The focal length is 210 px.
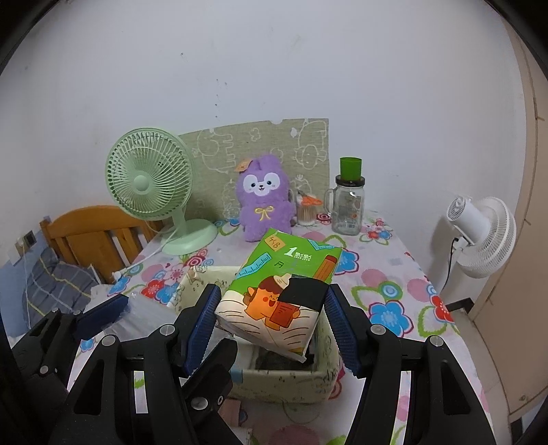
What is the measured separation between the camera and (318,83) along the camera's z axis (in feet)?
1.452

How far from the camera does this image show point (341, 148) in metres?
0.530

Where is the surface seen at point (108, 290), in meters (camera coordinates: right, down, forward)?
(-0.509, 0.174, 0.494)

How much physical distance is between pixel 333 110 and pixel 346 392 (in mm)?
605

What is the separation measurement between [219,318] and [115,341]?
0.056 m

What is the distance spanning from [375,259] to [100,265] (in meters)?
1.093

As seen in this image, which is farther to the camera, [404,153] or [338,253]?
[404,153]

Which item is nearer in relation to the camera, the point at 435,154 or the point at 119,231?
the point at 435,154

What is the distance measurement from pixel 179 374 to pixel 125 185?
439 millimetres

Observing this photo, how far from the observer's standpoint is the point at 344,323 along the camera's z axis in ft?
0.272

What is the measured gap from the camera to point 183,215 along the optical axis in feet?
1.740

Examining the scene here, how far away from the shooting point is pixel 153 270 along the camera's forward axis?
451 mm

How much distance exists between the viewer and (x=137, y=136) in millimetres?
326

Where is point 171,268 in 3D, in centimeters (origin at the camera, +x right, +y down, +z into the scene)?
(-23.7, 8.0, 45.4)

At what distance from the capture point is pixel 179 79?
0.436m

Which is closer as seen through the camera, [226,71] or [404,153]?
[226,71]

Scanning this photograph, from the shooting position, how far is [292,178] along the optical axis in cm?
58.3

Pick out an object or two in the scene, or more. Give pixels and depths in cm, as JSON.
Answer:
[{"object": "fan", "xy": [147, 185], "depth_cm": 36.6}]
